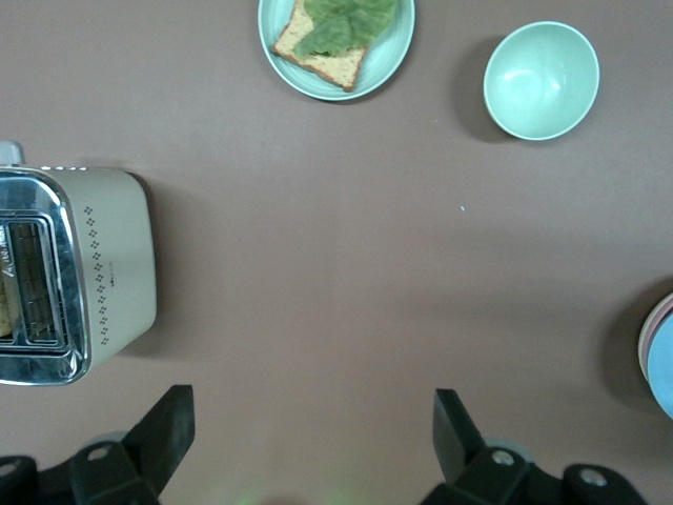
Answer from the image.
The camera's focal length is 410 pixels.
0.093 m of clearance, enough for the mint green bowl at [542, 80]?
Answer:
no
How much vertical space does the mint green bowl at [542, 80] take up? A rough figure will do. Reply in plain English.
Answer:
It stands 0.05 m high.
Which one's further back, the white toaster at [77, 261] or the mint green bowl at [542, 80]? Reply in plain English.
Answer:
Looks like the mint green bowl.
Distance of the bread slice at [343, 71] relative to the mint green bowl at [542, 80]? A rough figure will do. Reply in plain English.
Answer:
It comes to 0.26 m.
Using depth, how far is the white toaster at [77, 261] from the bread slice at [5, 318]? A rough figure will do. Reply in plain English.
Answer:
0.12 m or so.
